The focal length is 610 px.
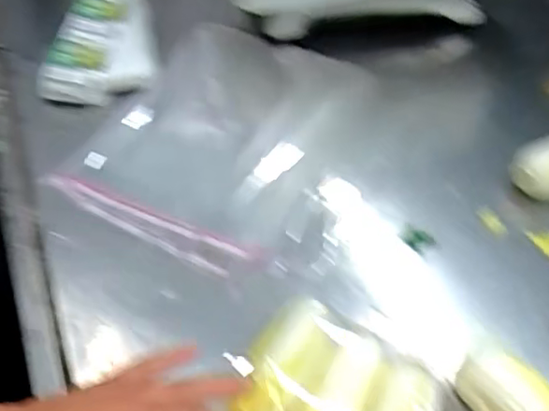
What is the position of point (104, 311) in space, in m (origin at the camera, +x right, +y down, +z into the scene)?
(-0.145, 0.091, 0.525)

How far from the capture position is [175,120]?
68.4cm

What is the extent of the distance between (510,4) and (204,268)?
1.925 feet

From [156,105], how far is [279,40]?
17.7 centimetres

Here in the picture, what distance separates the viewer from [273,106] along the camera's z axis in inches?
27.86

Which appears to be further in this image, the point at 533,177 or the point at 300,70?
the point at 300,70

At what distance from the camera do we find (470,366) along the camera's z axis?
17.59 inches

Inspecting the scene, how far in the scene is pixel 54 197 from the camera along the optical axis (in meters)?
0.575

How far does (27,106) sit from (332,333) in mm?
411

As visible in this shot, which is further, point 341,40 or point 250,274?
point 341,40

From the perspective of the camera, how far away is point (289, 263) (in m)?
0.546

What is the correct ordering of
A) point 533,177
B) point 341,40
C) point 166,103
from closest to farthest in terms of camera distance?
point 533,177, point 166,103, point 341,40

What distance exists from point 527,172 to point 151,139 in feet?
1.295

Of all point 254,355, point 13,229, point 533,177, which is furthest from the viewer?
point 533,177

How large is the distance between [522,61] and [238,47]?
389 millimetres

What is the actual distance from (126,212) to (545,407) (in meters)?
0.393

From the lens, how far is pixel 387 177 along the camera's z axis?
2.362 ft

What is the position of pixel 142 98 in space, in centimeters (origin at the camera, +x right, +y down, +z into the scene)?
(-14.4, -11.7, 67.5)

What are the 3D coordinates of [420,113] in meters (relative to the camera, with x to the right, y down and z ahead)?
(0.180, -0.114, 0.747)

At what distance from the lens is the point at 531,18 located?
836mm

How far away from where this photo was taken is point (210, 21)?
735mm

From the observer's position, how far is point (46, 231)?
0.559 metres

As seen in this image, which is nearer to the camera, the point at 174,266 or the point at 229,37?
the point at 174,266
